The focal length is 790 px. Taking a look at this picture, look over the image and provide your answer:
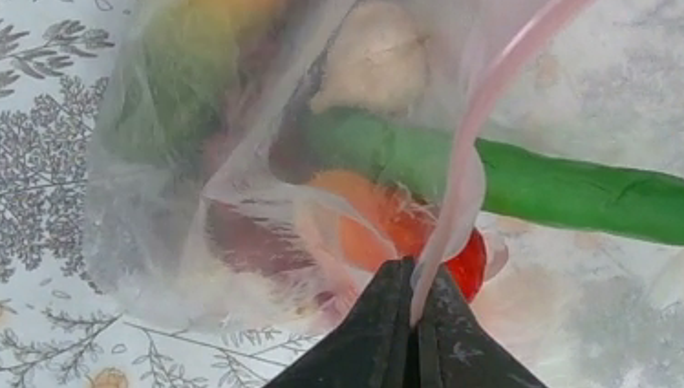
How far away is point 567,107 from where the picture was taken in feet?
1.287

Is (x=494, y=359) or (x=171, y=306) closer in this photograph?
(x=494, y=359)

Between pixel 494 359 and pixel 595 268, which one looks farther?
pixel 595 268

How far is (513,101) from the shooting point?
15.44 inches

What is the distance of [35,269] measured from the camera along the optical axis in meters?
0.406

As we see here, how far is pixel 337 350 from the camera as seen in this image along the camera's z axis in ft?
0.328

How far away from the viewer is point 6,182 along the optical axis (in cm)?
40.5

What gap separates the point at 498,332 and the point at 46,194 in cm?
23.6

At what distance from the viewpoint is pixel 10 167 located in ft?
1.328

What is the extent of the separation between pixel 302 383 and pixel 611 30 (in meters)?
0.350

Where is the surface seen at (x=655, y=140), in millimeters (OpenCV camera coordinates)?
(162, -28, 391)

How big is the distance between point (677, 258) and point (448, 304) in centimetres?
31.7

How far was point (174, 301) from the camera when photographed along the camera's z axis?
401mm

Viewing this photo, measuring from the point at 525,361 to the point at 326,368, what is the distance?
1.067ft

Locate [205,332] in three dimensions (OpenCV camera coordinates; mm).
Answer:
(-67, 69, 404)

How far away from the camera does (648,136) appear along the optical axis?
0.391 metres

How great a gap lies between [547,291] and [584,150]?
0.075m

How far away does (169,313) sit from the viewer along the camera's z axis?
403 millimetres

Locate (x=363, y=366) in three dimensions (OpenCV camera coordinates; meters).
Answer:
(0.003, 0.020, 0.094)

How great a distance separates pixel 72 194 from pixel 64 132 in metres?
0.031
